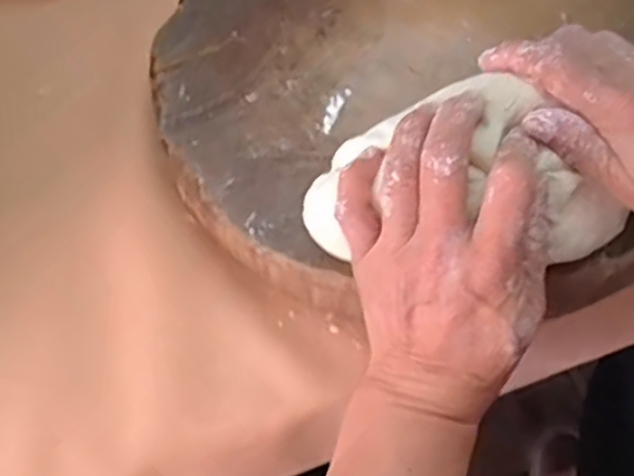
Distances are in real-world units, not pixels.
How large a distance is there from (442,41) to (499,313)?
217mm

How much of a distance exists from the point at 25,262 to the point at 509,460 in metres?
0.685

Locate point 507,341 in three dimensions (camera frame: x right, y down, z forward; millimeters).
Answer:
(79, 43, 292)

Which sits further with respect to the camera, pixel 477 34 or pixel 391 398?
pixel 477 34

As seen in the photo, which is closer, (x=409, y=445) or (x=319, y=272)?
(x=409, y=445)

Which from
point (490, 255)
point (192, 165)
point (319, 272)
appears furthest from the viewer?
point (192, 165)

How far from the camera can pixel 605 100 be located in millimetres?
291

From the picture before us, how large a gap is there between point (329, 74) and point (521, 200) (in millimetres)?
191

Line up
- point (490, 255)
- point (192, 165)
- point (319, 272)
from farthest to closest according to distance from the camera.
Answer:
1. point (192, 165)
2. point (319, 272)
3. point (490, 255)

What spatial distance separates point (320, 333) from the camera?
1.271ft

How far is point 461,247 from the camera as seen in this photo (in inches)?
11.50

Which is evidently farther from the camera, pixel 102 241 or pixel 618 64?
pixel 102 241

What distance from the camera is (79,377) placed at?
383 mm

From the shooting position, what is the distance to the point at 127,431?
0.370 m

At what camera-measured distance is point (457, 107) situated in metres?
0.296

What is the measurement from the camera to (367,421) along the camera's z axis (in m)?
0.309

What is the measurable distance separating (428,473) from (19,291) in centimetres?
24.6

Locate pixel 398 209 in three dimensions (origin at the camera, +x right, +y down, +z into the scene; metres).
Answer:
(0.035, -0.012, 0.297)

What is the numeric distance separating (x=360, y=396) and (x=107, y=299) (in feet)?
0.509

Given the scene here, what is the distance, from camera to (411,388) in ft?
1.002

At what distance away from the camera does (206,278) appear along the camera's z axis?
0.402 metres

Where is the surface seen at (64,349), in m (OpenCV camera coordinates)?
(-0.125, 0.055, 0.390)

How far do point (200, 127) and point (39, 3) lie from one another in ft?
0.884
